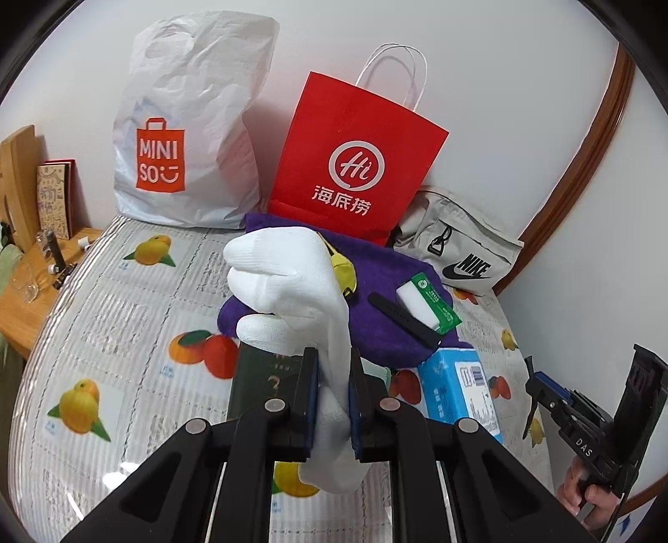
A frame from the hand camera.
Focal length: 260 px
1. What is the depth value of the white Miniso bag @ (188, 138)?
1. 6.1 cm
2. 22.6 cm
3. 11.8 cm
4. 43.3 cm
2
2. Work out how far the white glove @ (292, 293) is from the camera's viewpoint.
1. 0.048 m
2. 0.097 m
2
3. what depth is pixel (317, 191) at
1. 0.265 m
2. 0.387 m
2
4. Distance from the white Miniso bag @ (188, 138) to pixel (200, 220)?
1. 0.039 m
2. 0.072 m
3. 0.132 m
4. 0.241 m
3
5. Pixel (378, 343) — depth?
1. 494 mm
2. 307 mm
2
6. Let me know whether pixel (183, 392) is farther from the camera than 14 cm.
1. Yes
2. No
1
